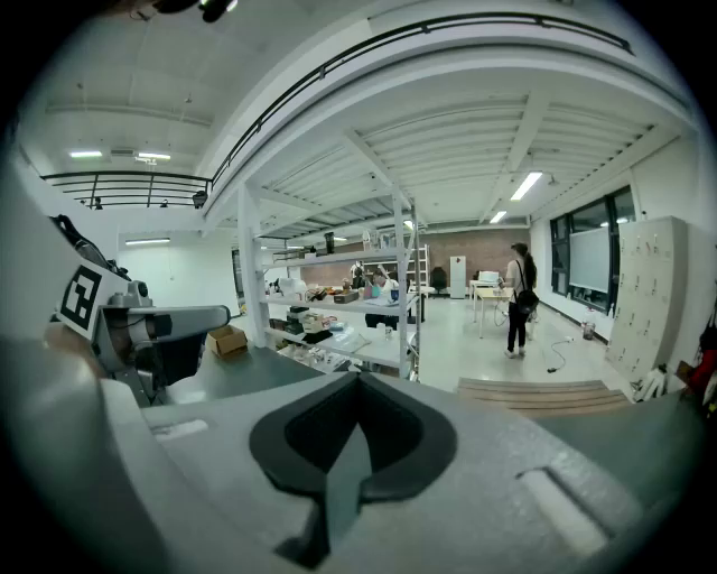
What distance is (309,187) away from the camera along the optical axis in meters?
2.756

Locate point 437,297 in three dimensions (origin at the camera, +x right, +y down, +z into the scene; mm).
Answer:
(2846, 357, 5857)

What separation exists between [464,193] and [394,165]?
2.021 metres

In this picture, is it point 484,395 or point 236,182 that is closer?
point 484,395

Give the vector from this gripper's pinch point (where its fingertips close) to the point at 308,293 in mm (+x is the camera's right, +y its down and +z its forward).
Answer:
(-506, 0, 1562)

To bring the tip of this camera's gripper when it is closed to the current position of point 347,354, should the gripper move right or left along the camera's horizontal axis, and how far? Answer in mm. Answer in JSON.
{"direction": "left", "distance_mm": 96}

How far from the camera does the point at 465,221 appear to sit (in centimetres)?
484.9

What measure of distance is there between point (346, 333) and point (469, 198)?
418.7cm

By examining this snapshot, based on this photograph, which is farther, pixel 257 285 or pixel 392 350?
pixel 257 285

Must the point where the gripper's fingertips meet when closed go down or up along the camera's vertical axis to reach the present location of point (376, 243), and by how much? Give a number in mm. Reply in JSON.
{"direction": "up", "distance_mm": 367}

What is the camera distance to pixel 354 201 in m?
1.185

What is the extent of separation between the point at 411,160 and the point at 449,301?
450.8 cm

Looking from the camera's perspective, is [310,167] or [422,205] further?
[422,205]

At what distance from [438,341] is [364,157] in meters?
2.979

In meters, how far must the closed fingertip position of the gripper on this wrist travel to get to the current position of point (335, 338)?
1.714

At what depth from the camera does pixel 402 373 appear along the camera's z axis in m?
1.191

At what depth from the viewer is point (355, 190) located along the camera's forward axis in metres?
3.056

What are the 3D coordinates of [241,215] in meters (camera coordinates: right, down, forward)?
(-1.597, -0.976, 1.923)

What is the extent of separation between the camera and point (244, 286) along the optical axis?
2055mm

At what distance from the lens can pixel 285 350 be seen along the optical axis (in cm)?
229.9

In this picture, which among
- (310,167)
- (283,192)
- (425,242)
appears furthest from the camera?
(425,242)

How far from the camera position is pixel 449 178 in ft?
8.446

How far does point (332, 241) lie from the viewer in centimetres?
138.4

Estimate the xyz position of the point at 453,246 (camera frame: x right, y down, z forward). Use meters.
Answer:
(3.186, -1.423, 5.255)

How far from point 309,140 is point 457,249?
17.710ft

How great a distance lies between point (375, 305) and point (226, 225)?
5061mm

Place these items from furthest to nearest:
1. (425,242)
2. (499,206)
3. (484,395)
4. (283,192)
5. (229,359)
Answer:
(425,242) → (499,206) → (283,192) → (229,359) → (484,395)
